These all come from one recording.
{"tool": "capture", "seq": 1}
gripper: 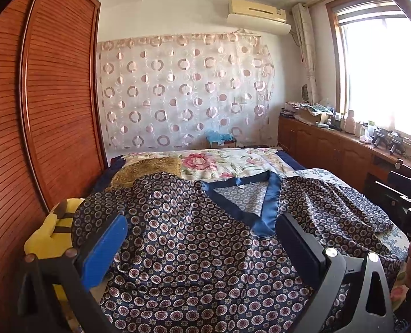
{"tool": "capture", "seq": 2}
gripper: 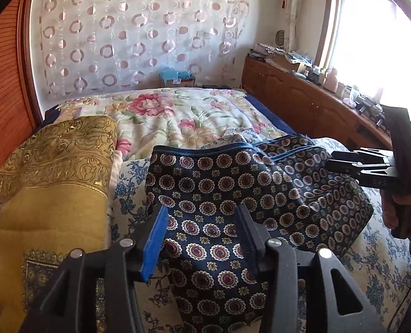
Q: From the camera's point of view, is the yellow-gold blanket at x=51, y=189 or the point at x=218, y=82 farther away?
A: the point at x=218, y=82
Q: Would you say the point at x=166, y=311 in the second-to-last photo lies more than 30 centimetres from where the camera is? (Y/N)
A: N
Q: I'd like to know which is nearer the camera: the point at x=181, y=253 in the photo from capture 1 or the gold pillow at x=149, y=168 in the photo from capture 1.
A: the point at x=181, y=253 in the photo from capture 1
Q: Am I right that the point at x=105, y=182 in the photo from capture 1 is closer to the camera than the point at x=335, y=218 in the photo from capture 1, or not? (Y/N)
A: N
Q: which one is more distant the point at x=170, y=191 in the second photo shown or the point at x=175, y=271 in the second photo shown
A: the point at x=170, y=191 in the second photo shown
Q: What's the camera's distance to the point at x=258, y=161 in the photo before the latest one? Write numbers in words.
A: one hundred thirty-four centimetres
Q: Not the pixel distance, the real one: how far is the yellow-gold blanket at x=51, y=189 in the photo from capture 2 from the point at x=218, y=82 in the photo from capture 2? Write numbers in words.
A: two hundred six centimetres
